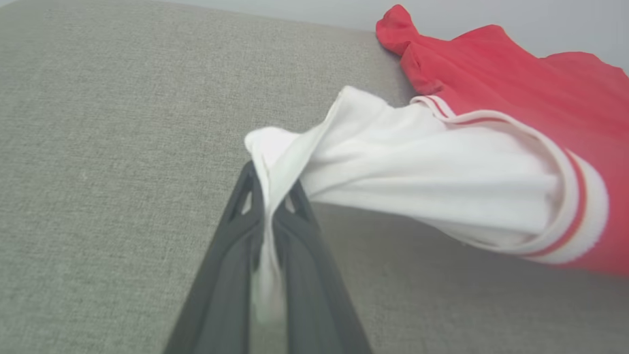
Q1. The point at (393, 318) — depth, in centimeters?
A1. The distance from the camera to the point at (393, 318) is 17.3 cm.

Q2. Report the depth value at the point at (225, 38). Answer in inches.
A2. The estimated depth of the point at (225, 38) from the camera is 12.2 in.

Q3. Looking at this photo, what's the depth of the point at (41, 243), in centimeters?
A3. Seen from the camera, the point at (41, 243) lies at a depth of 15.5 cm.

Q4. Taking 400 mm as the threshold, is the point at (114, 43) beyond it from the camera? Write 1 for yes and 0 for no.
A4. 0

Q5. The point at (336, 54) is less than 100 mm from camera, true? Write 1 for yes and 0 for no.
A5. 0

